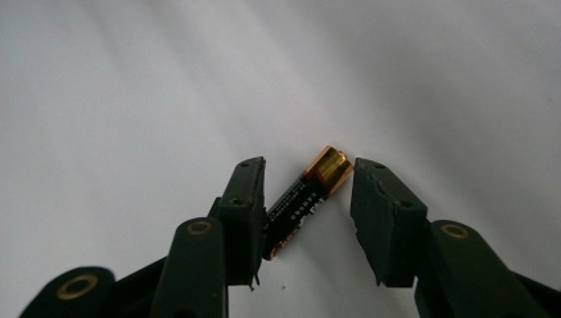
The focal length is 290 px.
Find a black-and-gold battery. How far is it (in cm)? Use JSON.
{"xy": [307, 199], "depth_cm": 10.7}
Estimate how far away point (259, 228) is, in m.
0.082
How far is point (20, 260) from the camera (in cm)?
14.3
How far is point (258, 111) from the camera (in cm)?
13.3
